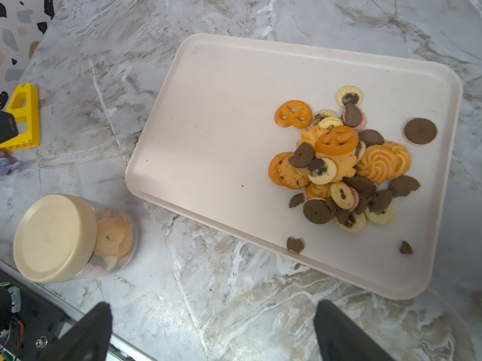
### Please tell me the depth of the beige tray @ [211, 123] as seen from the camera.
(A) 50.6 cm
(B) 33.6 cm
B

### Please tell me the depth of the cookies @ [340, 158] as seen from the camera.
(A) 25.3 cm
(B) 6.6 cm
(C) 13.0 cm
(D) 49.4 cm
A

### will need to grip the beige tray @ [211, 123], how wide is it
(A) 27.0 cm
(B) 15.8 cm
A

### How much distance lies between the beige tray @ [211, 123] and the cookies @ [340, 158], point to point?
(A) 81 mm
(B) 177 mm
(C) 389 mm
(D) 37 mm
B

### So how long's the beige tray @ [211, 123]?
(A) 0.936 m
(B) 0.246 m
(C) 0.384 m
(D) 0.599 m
C

